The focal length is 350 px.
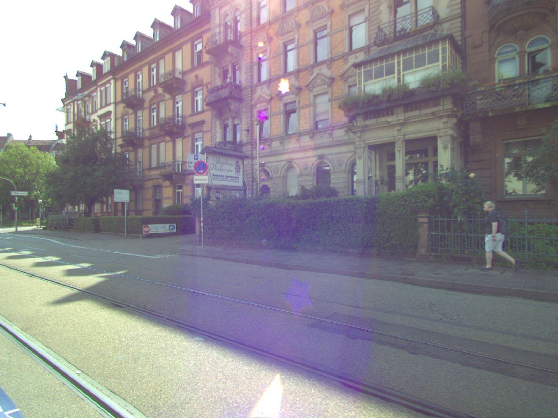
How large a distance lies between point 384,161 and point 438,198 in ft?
23.8

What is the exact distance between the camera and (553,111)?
13.5 m

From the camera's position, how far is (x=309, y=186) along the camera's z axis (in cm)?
2020

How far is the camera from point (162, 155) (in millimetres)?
29811

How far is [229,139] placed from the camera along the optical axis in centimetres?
2504

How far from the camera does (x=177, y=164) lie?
28681 mm

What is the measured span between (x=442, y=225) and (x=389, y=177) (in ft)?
23.7

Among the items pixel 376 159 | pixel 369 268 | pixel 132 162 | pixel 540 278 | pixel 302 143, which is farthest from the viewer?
pixel 132 162

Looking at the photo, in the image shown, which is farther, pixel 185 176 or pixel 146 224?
pixel 185 176

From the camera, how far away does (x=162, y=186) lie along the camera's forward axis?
29.4m

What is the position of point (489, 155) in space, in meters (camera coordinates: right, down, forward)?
(8.56, -2.11, 14.68)

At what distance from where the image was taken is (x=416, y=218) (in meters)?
10.5

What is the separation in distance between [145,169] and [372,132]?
73.7 ft

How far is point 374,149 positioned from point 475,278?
1018 cm

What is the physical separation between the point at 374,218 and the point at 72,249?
14.1m

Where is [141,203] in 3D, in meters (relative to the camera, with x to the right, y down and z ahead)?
(-12.91, -0.51, 31.92)

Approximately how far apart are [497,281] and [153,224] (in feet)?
61.5

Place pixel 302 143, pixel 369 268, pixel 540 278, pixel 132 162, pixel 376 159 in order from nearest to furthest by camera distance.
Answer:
pixel 540 278, pixel 369 268, pixel 376 159, pixel 302 143, pixel 132 162

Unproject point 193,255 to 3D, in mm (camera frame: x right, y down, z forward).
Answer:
(-3301, 1738, 13150)

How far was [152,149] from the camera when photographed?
3089 cm

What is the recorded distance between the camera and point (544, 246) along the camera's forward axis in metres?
9.01

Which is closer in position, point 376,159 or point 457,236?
point 457,236

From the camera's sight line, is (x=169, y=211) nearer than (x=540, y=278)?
No
